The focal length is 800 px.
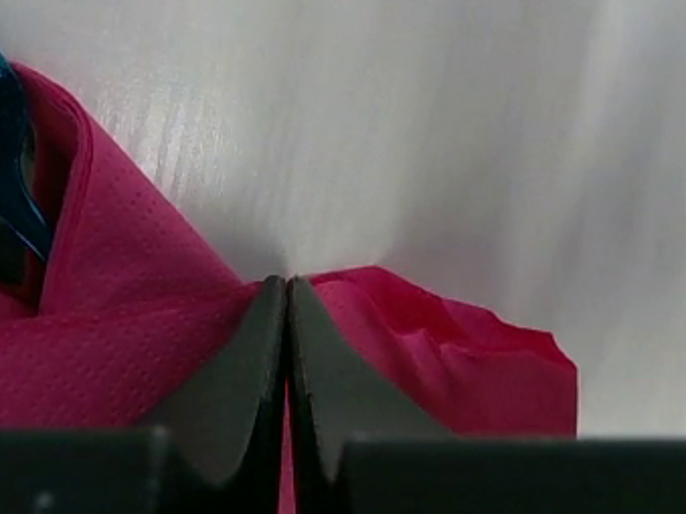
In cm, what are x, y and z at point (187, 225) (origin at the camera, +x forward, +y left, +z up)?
(13.0, 2.6, 0.5)

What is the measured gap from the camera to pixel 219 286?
0.135m

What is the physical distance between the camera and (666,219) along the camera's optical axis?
0.219 meters

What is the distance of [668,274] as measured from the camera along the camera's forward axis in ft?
0.747

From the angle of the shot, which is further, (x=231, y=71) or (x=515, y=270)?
(x=515, y=270)

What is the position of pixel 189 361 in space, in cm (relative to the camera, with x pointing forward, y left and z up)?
(12.7, 2.5, -1.7)

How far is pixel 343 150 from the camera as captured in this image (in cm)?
15.1

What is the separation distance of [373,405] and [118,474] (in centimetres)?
5.9

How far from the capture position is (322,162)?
14.9 cm

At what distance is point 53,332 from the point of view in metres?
0.113

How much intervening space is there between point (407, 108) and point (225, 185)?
0.042 metres

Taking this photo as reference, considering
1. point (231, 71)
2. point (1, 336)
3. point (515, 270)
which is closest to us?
point (1, 336)

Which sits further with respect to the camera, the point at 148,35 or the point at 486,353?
the point at 486,353

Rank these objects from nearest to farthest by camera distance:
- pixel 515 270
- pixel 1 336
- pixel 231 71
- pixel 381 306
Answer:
pixel 1 336, pixel 231 71, pixel 381 306, pixel 515 270

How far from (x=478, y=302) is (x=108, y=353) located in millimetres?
95

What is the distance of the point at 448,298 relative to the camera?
0.589 ft

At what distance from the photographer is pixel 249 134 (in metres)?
0.138

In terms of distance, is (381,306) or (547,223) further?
(547,223)

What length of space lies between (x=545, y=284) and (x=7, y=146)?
0.440 ft

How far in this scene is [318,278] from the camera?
15.6cm

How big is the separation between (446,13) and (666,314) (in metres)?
0.125

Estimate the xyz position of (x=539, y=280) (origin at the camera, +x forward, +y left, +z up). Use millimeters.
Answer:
(196, -47, -5)

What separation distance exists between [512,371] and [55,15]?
0.108m
